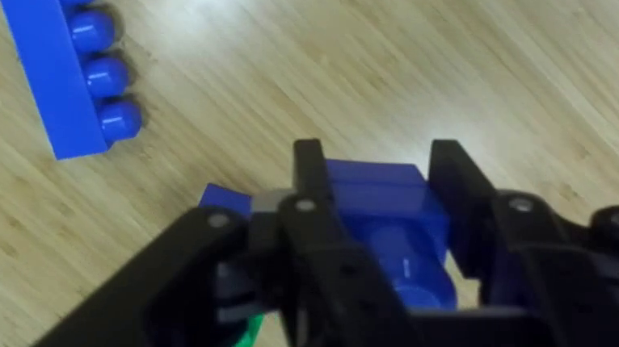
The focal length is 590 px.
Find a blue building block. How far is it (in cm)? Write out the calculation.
Position in the image: (61, 31)
Opposite edges: (25, 72), (111, 44)
Size in pixels = √((111 − 25)² + (72 − 44)²) = 90 px
Real size ≈ 5.8 cm
Depth = focal length × real size / size in pixels = 590 × 5.8 / 90 = 38.0 cm
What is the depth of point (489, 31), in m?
0.38
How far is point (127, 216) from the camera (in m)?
0.45
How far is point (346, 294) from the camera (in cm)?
9.1
